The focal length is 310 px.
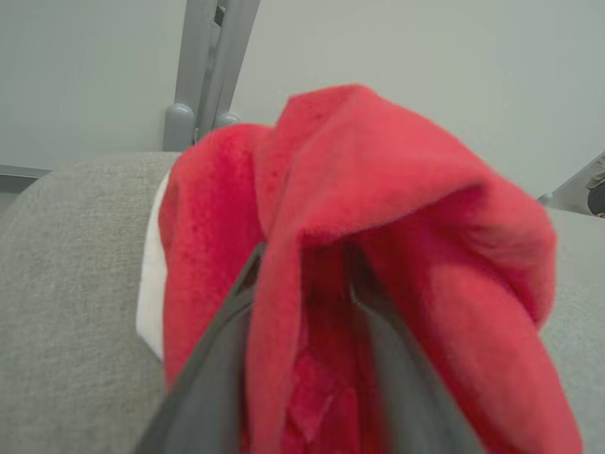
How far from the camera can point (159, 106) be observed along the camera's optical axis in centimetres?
43.5

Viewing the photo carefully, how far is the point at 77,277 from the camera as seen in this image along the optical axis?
0.141 metres

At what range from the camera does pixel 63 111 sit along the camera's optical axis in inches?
15.90

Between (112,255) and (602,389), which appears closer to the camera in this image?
(112,255)

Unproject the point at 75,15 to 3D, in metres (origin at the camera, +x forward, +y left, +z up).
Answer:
(0.330, 0.256, 0.239)

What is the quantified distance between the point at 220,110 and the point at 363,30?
0.233 meters

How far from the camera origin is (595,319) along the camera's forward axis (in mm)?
260

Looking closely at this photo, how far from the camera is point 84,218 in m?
0.165

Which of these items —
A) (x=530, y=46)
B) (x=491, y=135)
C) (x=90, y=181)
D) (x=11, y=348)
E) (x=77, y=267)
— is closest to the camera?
(x=11, y=348)

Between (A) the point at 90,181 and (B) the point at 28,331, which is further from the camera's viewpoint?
(A) the point at 90,181

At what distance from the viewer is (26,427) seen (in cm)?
10.3

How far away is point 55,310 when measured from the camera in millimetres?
130

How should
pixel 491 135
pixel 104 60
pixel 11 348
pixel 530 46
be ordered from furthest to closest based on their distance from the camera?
pixel 491 135 → pixel 530 46 → pixel 104 60 → pixel 11 348

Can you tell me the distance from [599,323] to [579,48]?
1.785ft

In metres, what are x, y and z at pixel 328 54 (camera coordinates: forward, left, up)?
(0.441, -0.038, 0.247)

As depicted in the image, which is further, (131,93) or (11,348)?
(131,93)

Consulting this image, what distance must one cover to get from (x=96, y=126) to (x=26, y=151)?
0.113 meters

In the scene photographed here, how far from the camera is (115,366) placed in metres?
0.119

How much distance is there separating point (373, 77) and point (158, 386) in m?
0.501

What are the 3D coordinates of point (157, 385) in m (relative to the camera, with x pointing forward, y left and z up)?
(0.118, 0.056, -0.061)

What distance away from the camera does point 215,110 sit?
18.19 inches

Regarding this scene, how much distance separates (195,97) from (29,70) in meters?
0.198

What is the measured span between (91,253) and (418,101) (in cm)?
55.0
